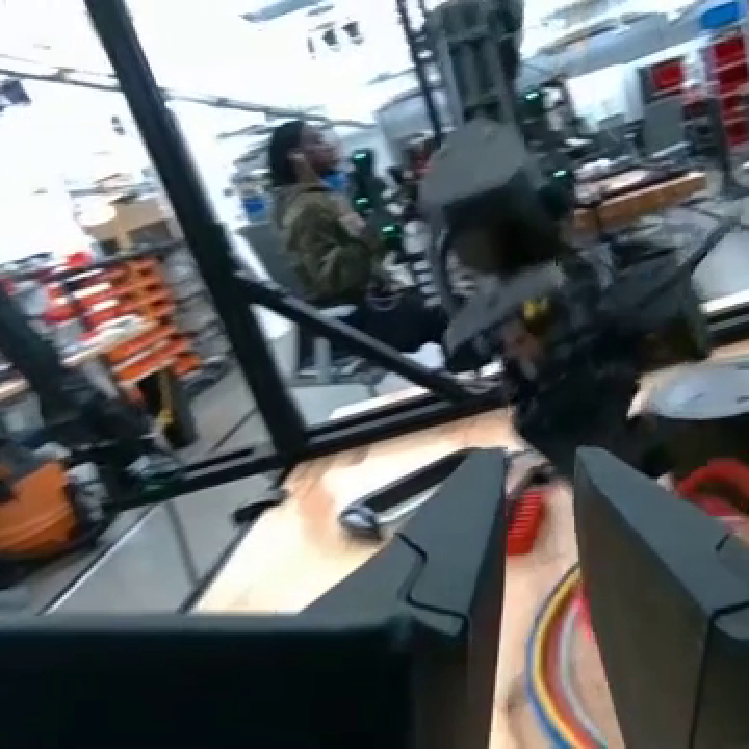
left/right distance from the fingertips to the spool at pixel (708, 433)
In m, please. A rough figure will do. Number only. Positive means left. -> -0.14
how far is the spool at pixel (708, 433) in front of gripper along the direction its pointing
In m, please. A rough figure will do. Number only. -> 0.29
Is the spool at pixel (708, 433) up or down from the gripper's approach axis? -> down
